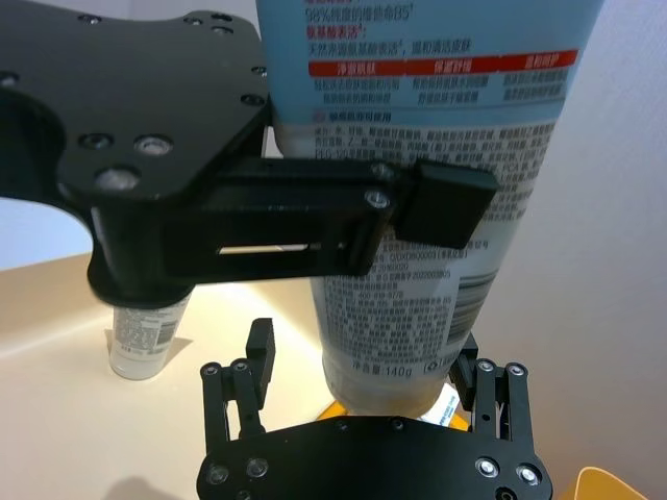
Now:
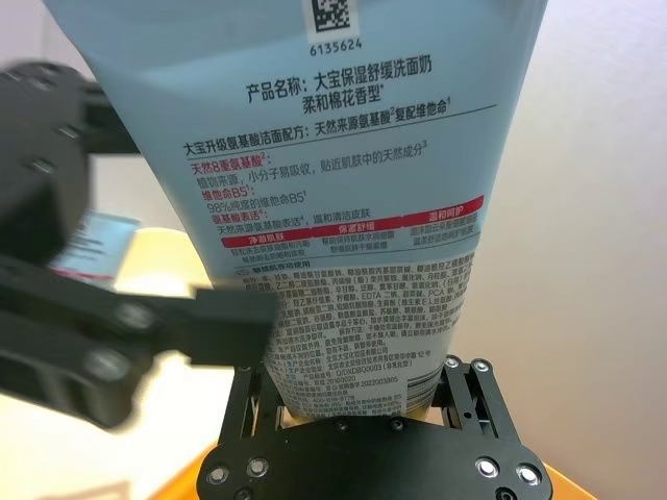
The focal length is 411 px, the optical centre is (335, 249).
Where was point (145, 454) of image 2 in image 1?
hidden
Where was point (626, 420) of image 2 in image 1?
out of view
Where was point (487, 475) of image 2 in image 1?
moved
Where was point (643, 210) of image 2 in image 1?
out of view
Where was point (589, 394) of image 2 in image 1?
out of view
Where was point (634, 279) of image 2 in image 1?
out of view
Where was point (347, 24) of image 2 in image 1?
out of view
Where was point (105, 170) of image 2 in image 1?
hidden
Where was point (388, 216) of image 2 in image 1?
moved
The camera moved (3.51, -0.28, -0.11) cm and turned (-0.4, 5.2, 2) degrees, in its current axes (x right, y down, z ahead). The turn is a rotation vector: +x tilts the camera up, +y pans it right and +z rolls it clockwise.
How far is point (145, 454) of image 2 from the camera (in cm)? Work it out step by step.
Same point in image 1: hidden, so can't triangulate
Depth ≈ 34.1 cm
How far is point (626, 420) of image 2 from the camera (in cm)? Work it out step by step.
Same point in image 1: out of view, so can't triangulate
Depth ≈ 31.9 cm
